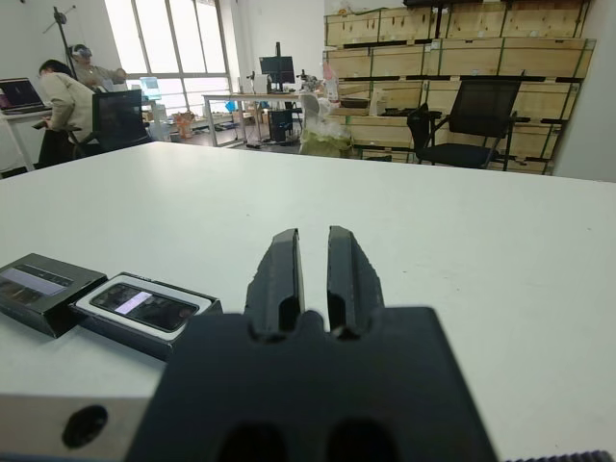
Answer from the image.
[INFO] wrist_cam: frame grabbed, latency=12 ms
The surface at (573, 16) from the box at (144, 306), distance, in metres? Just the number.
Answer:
3.26
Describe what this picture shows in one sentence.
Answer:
A dark two-fingered gripper reaches over a large white table with two small flat boxes on its left side, while people, chairs, desks and stacked wooden crates are visible in the room behind.
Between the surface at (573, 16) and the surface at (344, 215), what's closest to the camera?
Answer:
surface at (344, 215)
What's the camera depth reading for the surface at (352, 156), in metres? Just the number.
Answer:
2.93
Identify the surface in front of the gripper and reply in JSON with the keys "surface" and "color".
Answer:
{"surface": "table", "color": "white"}
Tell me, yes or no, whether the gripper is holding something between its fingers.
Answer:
No, it's empty.
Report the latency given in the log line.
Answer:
12 ms
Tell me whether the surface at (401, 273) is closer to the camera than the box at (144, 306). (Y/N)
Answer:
N
